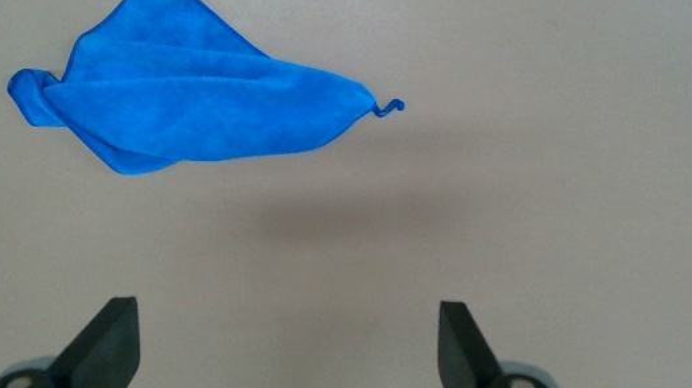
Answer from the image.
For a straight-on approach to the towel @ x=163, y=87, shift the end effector 15.7 cm left and 5.6 cm up.
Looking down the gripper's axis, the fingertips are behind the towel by 38.0 cm.
